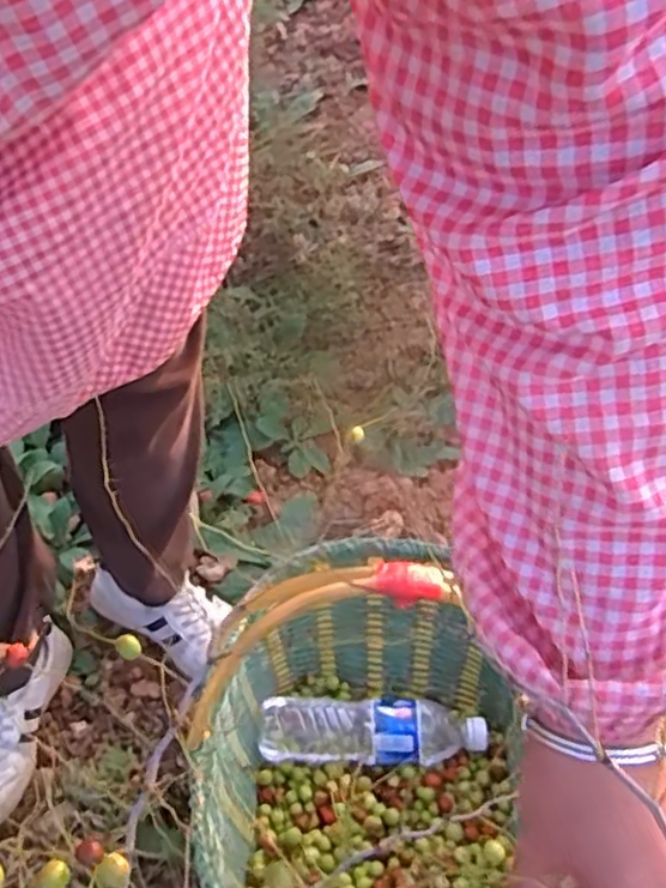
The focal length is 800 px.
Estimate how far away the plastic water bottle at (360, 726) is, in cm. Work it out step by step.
Edges: (260, 731), (488, 731)
Actual size ≈ 23.7 cm
Size in the image = 488 − 260 = 228 px
Distance = focal length × actual size ÷ size in the image = 800 × 23.7 ÷ 228 = 83.2 cm
